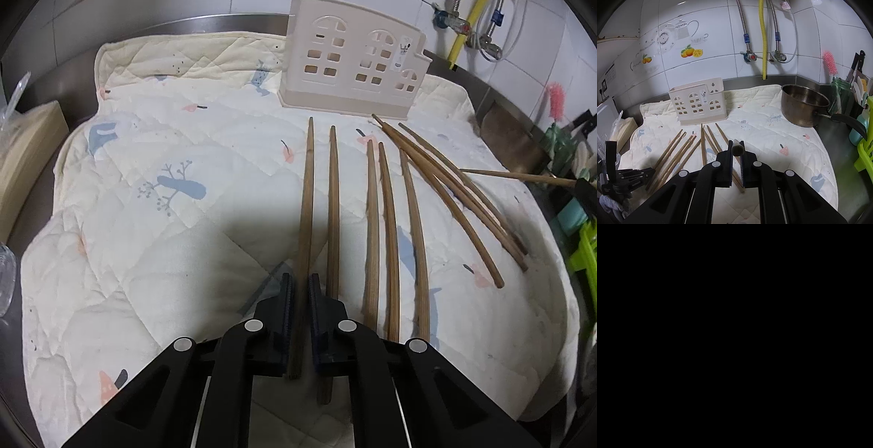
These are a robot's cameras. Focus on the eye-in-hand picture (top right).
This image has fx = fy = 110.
The utensil holder at pixel (x=698, y=103) and the spot at pixel (x=743, y=103) are 20 centimetres apart.
From the look of it, the utensil holder at pixel (x=698, y=103) is 34 centimetres from the camera.
Out of the spot at pixel (x=743, y=103) and the spot at pixel (x=801, y=152), closest to the camera is the spot at pixel (x=801, y=152).
